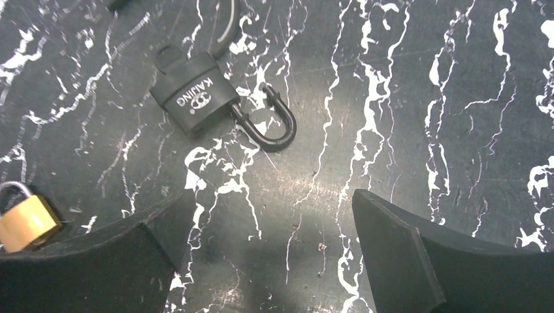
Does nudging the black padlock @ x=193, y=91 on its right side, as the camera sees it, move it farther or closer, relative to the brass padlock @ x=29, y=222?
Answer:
closer
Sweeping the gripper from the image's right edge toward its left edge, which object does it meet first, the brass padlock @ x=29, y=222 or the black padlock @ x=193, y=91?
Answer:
the black padlock
